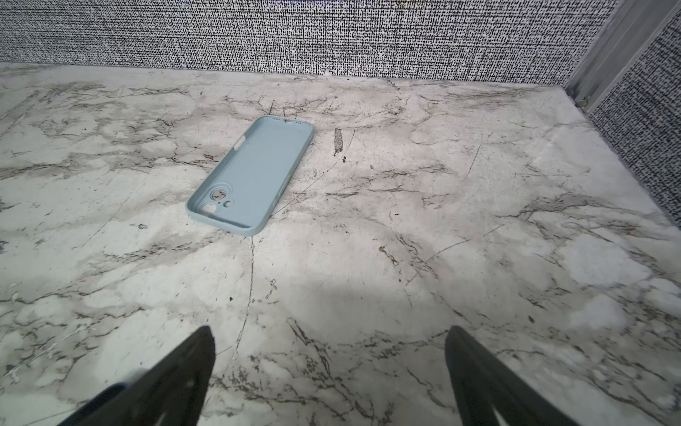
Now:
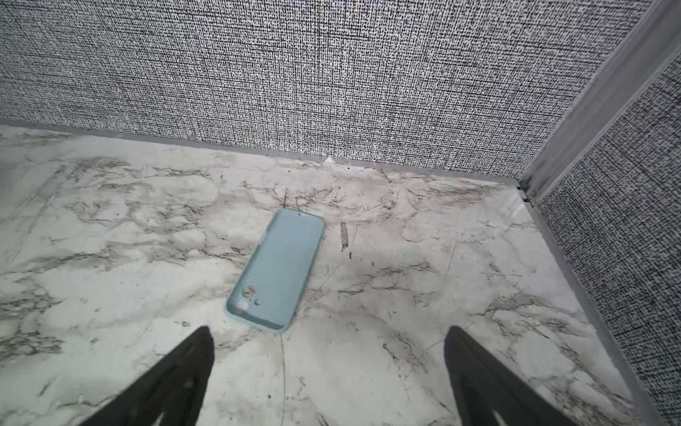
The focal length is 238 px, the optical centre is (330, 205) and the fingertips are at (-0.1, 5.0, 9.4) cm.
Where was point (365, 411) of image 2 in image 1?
[352, 317]
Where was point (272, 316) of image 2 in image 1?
[241, 218]
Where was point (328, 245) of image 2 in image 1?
[317, 150]
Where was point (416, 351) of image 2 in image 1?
[423, 255]
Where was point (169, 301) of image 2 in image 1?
[128, 205]
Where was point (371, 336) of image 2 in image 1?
[365, 239]
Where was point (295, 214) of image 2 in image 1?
[279, 121]
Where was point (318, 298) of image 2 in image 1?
[301, 200]
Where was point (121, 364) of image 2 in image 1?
[65, 263]
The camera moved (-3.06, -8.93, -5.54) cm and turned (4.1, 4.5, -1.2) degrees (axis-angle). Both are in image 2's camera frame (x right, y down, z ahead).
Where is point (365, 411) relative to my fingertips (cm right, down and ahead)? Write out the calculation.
Same point in image 1: (352, 317)
Lens distortion: small, but non-square pixels can throw off triangulation
Depth ≈ 21.1 cm
Right of the camera ≈ 3.2 cm
Down from the camera ≈ 17.2 cm
Offset = (right, down, depth) - fingertips = (3.2, 17.2, 21.1) - (-0.1, 5.0, 9.4) = (3.3, 12.2, 11.7) cm
If I closed now, would that point be between the fingertips? no
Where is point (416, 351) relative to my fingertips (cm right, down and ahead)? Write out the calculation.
Same point in image 1: (423, 255)
Lens distortion: small, but non-square pixels can throw off triangulation
Depth ≈ 24.4 cm
Right of the camera ≈ 8.8 cm
Down from the camera ≈ 14.1 cm
Offset = (right, down, depth) - fingertips = (8.8, 14.1, 24.4) - (-0.1, 5.0, 9.4) = (8.9, 9.1, 15.0) cm
If I closed now, would that point be between the fingertips? no
